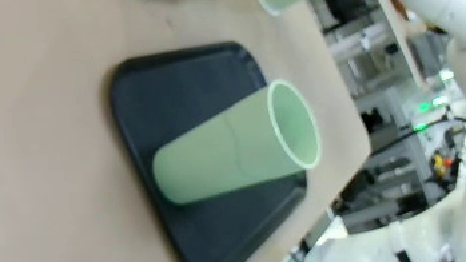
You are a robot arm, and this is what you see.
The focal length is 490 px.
the mint green cup near 265,139 len: 7 inches
the mint green cup near 265,139 width estimate: 3 inches
sensor-to-black tray distance: 22 inches
